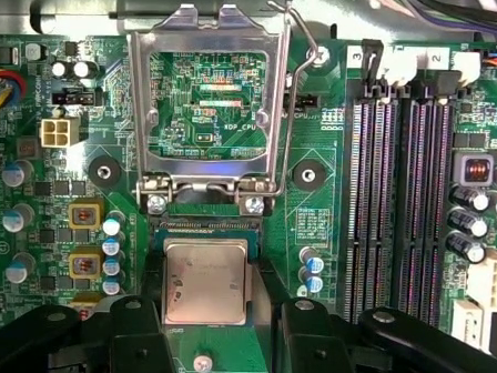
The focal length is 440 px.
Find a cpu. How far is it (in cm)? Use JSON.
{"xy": [204, 283], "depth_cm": 15.6}
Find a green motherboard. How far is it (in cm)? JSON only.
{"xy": [327, 191], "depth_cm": 16.1}
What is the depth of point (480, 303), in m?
0.159
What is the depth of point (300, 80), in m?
0.157
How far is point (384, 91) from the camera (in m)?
0.150
